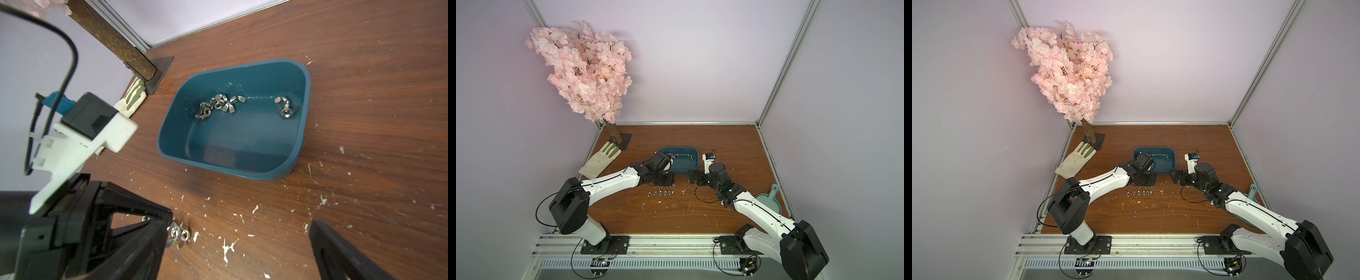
How far is the dark teal storage box near (298, 143) from the fingertips, broken down into sideways, up-down and forward-back? (in mm) Just the number. Use signs: + is right and down and forward. +71, -11, +88
How far is the wing nut near (180, 232) from the fingertips, broken down into sideways, up-down and forward-back? (in mm) Just the number. Use signs: + is right and down and forward. -86, +155, +105
